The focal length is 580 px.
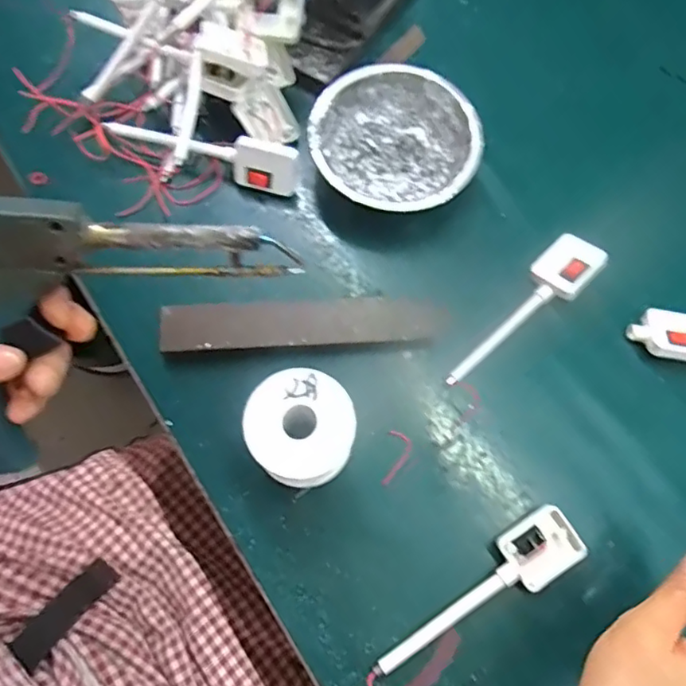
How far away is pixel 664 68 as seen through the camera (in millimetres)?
523

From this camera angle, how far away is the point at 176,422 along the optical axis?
41.8 cm

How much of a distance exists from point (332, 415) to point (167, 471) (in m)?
0.24

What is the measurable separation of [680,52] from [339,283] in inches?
15.12

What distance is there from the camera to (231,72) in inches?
17.75

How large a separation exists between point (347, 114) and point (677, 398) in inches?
13.26

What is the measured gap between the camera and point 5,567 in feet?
1.53

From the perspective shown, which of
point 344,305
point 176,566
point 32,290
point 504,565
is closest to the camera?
point 32,290

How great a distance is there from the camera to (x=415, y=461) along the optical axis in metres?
0.41

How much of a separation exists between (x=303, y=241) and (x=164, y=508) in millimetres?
264

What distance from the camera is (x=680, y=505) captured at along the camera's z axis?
1.333ft

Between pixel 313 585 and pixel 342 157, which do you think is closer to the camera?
pixel 313 585

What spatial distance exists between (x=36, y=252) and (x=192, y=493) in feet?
1.01

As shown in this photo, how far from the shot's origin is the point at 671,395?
1.419 feet

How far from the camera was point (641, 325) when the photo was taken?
43.4 cm

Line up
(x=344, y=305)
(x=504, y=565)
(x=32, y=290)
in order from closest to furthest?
(x=32, y=290) < (x=504, y=565) < (x=344, y=305)

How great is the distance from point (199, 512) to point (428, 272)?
29.1cm

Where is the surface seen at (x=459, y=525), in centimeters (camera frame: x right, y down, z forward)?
(8.0, 12.5, 39.9)

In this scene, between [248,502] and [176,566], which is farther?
[176,566]

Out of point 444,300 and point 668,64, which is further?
point 668,64

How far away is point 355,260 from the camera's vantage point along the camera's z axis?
1.505ft

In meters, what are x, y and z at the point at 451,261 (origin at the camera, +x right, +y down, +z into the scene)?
(0.085, -0.064, 0.459)

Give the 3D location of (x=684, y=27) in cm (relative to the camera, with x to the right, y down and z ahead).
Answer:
(31.1, -28.7, 53.2)
